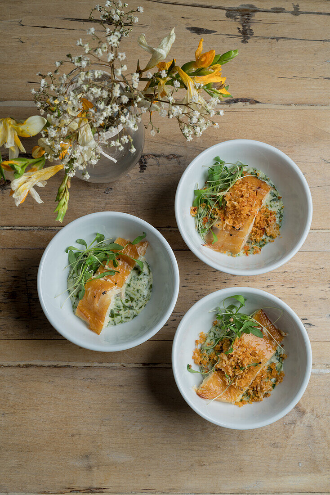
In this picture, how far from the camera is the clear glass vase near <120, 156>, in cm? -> The depth is 60.8 centimetres.
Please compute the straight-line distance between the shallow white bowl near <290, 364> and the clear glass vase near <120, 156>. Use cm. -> Around 32.5 centimetres, point to point.
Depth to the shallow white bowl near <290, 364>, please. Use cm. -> Approximately 65.4 centimetres.
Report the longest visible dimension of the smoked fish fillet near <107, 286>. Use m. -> Estimated 0.119 metres.
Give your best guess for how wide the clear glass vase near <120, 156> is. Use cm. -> Around 9.0 centimetres across.
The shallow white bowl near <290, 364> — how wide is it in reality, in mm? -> My estimate is 170 millimetres.
